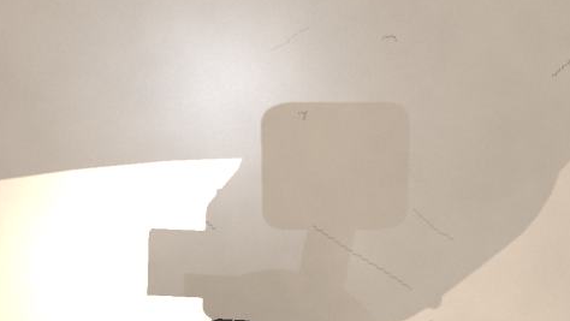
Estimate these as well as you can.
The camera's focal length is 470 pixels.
Estimate the distance from the camera to the surface at (42, 192). Reply in plain English.
The distance from the camera to the surface at (42, 192) is 14.2 cm.
how far the surface at (380, 81) from the surface at (308, 253)
Reply in plain English.
The real-world distance between the surface at (380, 81) and the surface at (308, 253) is approximately 5.7 cm.
What distance is the surface at (308, 253) from the camera at? Reply in plain English.
The surface at (308, 253) has a depth from the camera of 14.5 cm.
i need the depth for the surface at (172, 146)
Reply in plain English.
The image puts the surface at (172, 146) at a depth of 14.2 cm.
Please tell me the depth of the surface at (84, 136) as seen from the camera. Reply in plain English.
The surface at (84, 136) sits 14.1 cm from the camera.
Does the gap between the lens and the surface at (380, 81) exceed 7.5 cm? (yes/no)
Yes.
